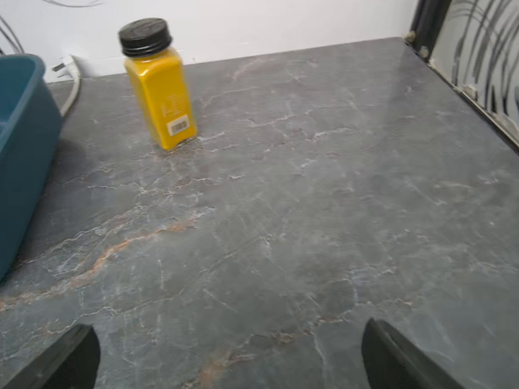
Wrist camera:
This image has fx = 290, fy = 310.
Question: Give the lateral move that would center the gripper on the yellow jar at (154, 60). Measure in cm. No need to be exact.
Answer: 6 left

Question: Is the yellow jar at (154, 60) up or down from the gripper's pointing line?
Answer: up

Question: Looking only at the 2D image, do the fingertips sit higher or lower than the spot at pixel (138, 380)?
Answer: higher

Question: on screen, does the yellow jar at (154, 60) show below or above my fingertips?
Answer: above

